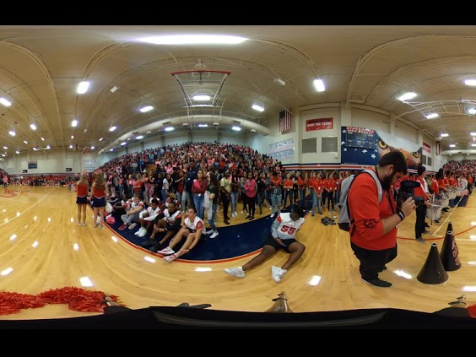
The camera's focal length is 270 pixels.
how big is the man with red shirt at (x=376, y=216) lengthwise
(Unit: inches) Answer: 65.0 in.
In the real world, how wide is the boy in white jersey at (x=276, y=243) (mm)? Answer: 442 mm.
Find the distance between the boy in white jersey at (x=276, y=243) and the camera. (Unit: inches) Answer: 126.4 in.
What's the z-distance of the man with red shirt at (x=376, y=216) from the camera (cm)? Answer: 328.2 cm.
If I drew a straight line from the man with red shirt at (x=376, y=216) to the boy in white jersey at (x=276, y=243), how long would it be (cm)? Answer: 127.5 cm.
